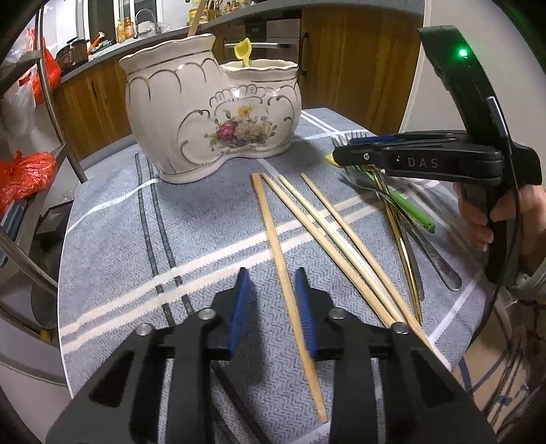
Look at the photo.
Q: Check whether the point at (317, 323) lies at a greater depth than the point at (248, 282). (yes/no)
A: no
Q: Check whether the point at (277, 120) lies at a greater depth than the point at (235, 254). (yes/no)
A: yes
Q: Using depth, how far is the point at (317, 323) from the point at (144, 78)? (in millimetres)
A: 187 mm
Q: What's the 3D distance the point at (277, 120) to the point at (191, 61)? (in millimetres)
A: 95 mm
